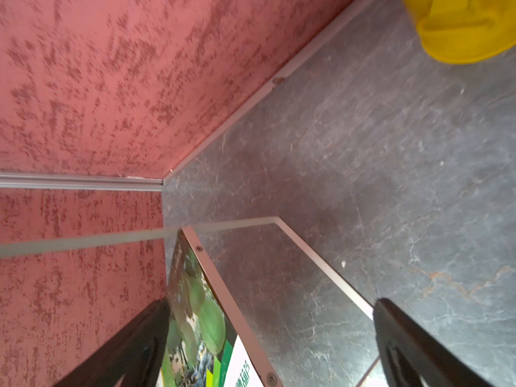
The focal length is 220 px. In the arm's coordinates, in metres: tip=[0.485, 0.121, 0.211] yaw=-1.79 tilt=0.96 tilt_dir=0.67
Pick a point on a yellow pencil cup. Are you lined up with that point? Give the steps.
Yellow pencil cup: pixel (471, 30)
Where the gripper would land, going straight down: (408, 253)
Offset right in the picture ≈ 0.062 m
Offset up in the picture ≈ 0.159 m
Picture right, in the arm's axes = (cos(yaw), sin(yaw)) = (cos(-1.79), sin(-1.79)) = (-0.217, -0.976)
Picture up, in the arm's axes = (-sin(yaw), cos(yaw)) = (0.976, -0.217)
Move = offset right × picture right + offset up × picture up = 0.062 × (-0.217, -0.976) + 0.159 × (0.976, -0.217) = (0.142, -0.095) m
New position = tip + move = (0.485, 0.121) + (0.142, -0.095) = (0.627, 0.026) m
Length of the move = √(0.142² + (-0.095)²) = 0.171 m
Lined up (within 0.02 m)? 0.171 ≥ 0.02, so no
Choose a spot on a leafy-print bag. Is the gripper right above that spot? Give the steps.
Leafy-print bag: pixel (195, 318)
Where the gripper would land, going straight down: (408, 253)
Offset right in the picture ≈ -0.133 m
Offset up in the picture ≈ -0.056 m
Picture right, in the arm's axes = (cos(yaw), sin(yaw)) = (cos(-1.79), sin(-1.79)) = (-0.217, -0.976)
Picture up, in the arm's axes = (-sin(yaw), cos(yaw)) = (0.976, -0.217)
Move = offset right × picture right + offset up × picture up = -0.133 × (-0.217, -0.976) + (-0.056) × (0.976, -0.217) = (-0.026, 0.142) m
New position = tip + move = (0.485, 0.121) + (-0.026, 0.142) = (0.459, 0.263) m
Length of the move = √((-0.026)² + 0.142²) = 0.144 m
Lined up (within 0.02 m)? 0.144 ≥ 0.02, so no
